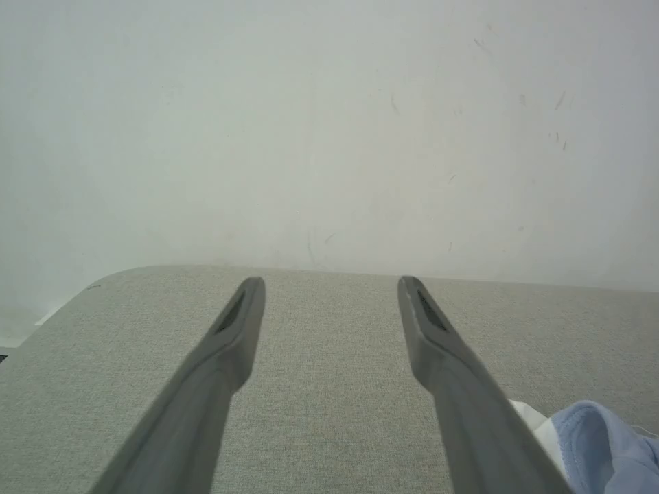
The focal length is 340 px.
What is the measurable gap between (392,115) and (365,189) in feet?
0.43

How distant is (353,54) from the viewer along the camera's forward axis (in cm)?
49.1

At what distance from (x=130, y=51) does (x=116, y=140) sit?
14.4cm

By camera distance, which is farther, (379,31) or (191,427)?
(379,31)

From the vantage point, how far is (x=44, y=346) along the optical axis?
0.34 meters

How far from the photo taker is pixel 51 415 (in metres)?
0.26

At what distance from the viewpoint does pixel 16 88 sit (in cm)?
52.3

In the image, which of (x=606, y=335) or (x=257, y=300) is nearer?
(x=257, y=300)

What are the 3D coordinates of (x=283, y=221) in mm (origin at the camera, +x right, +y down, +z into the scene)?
(-86, -47, 630)

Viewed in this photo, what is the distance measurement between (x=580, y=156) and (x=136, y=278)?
2.385 feet

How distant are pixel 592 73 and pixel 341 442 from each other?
623mm

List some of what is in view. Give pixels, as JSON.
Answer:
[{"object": "garment", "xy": [633, 447]}]

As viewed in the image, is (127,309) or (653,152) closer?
(127,309)

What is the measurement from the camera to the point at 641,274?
0.67 m

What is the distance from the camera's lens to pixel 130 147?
0.57 m

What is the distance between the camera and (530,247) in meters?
0.64

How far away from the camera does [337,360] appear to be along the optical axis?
12.57 inches

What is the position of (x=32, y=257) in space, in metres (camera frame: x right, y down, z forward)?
(-0.592, 0.021, 0.679)
